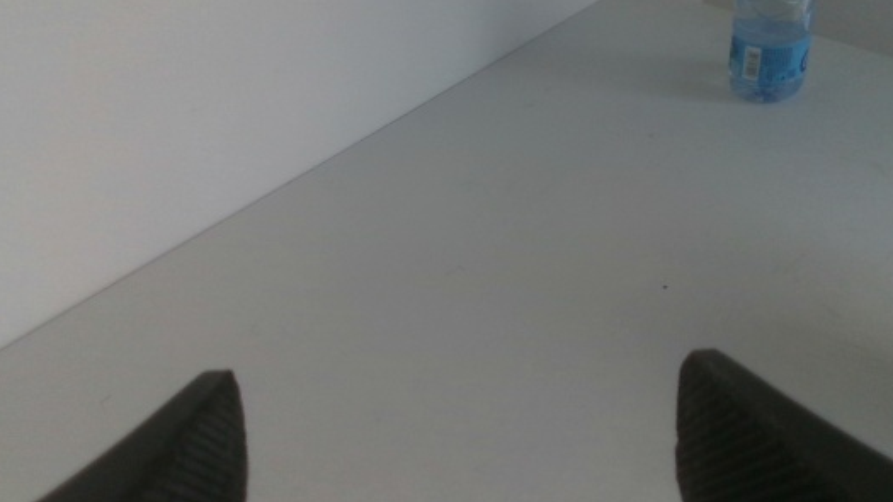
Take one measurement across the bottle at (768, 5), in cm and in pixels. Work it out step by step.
Physical span ≈ 6.0 cm
Edge pixels: (735, 2), (811, 10)
Span in the image = sqrt((811 - 735)^2 + (10 - 2)^2) = 76 px
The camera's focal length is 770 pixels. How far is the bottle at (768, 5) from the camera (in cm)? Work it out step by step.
Depth = focal length * physical span / span in the image = 770 * 6.0 / 76 = 60.8 cm
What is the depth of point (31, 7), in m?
0.514
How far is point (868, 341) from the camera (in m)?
0.484
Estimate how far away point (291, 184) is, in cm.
73.0
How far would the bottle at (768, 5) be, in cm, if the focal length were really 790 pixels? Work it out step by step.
Depth = focal length * physical span / span in the image = 790 * 6.0 / 76 = 62.4 cm
